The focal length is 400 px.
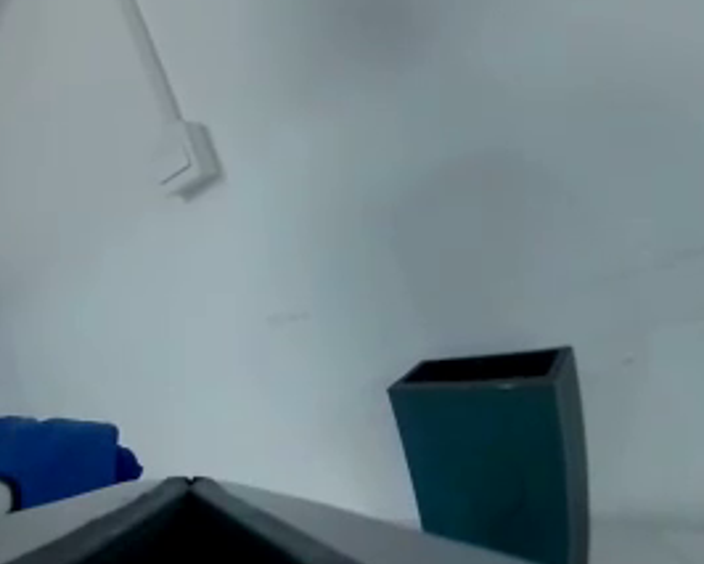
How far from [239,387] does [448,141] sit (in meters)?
0.436

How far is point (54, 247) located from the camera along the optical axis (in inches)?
28.66

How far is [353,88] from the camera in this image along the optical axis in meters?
0.448

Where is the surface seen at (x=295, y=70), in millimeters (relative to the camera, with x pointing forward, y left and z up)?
(464, 55, 258)

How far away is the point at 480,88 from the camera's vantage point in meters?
0.405

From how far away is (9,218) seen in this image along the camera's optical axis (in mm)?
794

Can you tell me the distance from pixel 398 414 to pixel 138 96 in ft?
1.963

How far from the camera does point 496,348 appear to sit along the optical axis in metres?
0.449

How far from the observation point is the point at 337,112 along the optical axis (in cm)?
45.9

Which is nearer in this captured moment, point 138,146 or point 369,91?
point 369,91

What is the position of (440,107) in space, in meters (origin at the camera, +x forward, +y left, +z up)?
(0.422, -0.099, 0.177)

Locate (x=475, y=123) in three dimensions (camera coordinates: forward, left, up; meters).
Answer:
(0.415, -0.130, 0.156)

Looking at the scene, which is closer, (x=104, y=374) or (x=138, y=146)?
(x=138, y=146)

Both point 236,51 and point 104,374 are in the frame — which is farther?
point 104,374

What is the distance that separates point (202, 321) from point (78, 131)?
46.8 cm

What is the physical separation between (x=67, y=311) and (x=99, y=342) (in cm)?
13.4

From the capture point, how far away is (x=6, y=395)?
1027mm

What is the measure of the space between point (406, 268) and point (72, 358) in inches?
31.19

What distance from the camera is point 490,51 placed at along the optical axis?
0.393 m

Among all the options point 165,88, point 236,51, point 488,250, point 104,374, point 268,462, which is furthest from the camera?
point 104,374

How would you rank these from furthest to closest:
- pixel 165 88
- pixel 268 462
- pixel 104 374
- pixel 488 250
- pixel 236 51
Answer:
1. pixel 104 374
2. pixel 268 462
3. pixel 165 88
4. pixel 236 51
5. pixel 488 250

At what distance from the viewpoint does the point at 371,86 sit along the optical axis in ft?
1.444

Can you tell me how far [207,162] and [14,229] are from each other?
73.3 centimetres
